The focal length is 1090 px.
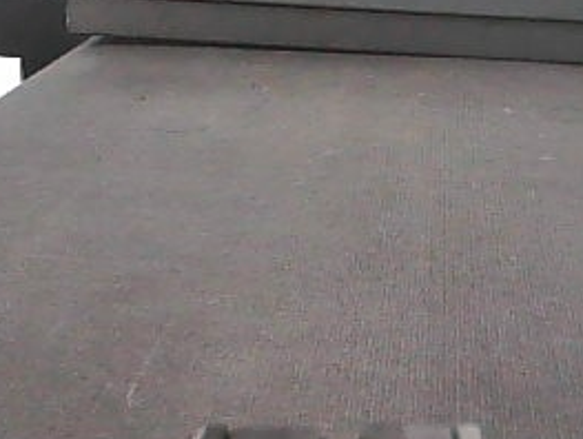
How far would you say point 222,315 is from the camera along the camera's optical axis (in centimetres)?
51.1

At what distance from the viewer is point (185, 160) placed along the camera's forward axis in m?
0.722

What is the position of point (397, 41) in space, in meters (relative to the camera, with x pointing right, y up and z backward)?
(0.098, 0.164, -1.000)

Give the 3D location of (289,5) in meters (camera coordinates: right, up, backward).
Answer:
(-0.002, 0.196, -0.998)

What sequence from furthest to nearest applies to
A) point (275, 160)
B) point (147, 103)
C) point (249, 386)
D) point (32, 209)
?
point (147, 103) → point (275, 160) → point (32, 209) → point (249, 386)

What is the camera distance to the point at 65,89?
88.7 centimetres

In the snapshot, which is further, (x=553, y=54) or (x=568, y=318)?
(x=553, y=54)

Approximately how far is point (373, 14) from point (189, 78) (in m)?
0.189

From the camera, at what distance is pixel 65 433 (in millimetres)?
418

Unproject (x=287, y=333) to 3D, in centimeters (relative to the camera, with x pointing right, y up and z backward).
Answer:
(-0.2, -5.1, -49.5)

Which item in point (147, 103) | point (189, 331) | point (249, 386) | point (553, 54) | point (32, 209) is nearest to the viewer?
point (249, 386)

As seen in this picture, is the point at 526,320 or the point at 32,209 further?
the point at 32,209

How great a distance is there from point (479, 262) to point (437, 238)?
36 mm

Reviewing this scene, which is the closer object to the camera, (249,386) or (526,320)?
(249,386)

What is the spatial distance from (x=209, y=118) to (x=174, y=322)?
330 mm

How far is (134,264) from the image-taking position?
0.565 metres

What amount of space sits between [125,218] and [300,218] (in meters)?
0.100

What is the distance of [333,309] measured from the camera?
1.709ft

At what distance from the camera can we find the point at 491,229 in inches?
24.39

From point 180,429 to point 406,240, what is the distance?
8.57 inches

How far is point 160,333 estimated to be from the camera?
0.493m

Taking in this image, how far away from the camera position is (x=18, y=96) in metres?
0.866

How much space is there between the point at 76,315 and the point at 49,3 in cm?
94.8
